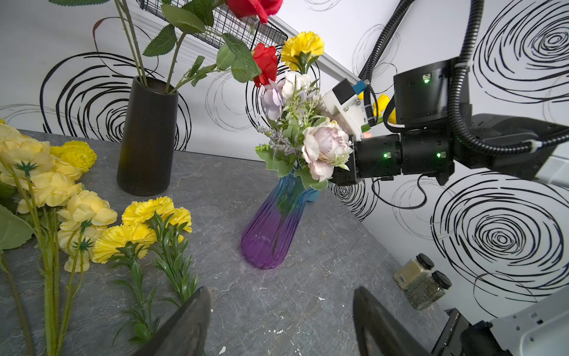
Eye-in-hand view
Which direction in the picture, right or left, would the vase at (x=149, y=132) travel if it were pushed directly toward the gripper?

Right

Would the vase have to move rightward in the picture to reach its centre?

Yes

